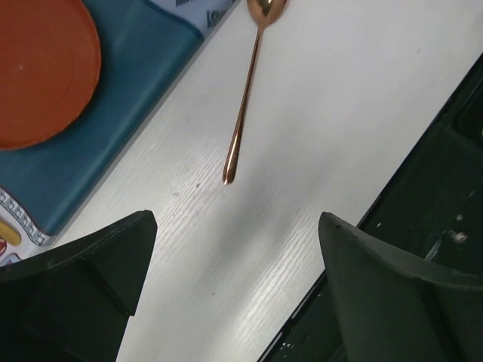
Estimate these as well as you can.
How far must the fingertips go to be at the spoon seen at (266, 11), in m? 0.216 m
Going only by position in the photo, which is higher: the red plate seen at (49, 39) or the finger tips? The red plate seen at (49, 39)
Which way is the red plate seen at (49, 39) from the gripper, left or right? Left
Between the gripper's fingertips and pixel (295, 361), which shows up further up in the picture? The gripper's fingertips
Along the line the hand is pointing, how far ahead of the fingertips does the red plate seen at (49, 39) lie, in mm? 202 mm
